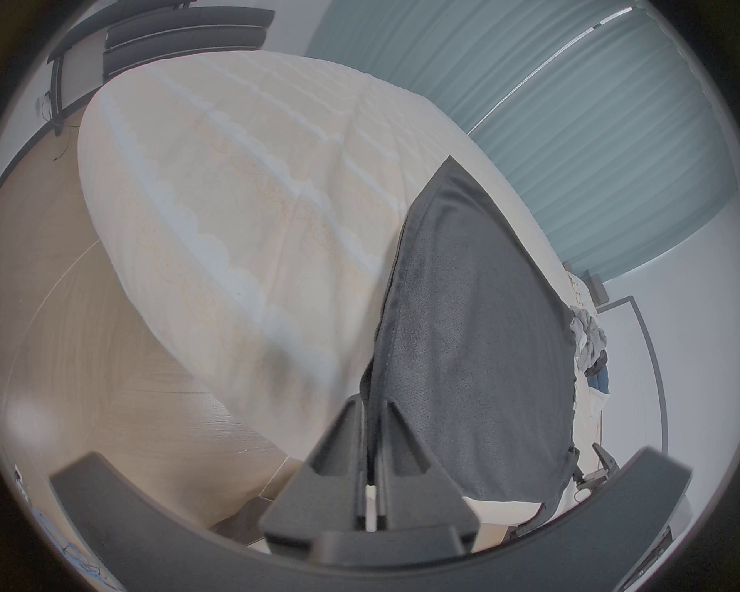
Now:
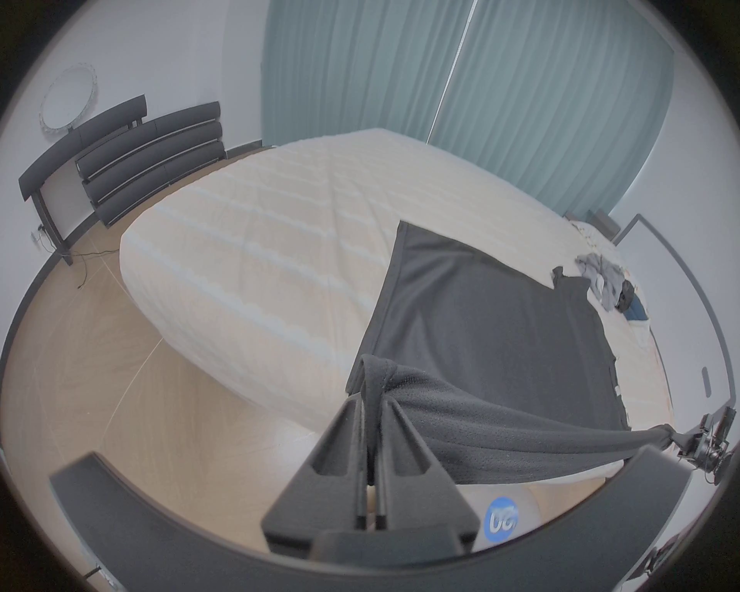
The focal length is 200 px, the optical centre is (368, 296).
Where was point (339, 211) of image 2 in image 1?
[356, 127]
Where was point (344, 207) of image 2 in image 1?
[365, 127]
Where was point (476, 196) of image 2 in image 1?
[502, 200]
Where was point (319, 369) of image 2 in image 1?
[224, 329]
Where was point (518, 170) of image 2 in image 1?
[540, 202]
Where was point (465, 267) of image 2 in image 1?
[486, 260]
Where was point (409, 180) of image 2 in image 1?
[445, 148]
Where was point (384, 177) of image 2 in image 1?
[420, 131]
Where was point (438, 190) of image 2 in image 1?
[470, 173]
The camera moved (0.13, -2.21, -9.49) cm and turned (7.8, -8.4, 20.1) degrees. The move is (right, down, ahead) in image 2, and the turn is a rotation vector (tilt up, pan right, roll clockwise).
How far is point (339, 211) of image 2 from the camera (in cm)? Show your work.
Match in image 1: (356, 127)
Lens distortion: too large to triangulate
Depth ≈ 33.2 cm
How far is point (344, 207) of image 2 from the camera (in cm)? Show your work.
Match in image 1: (365, 127)
Lens distortion: too large to triangulate
Depth ≈ 34.3 cm
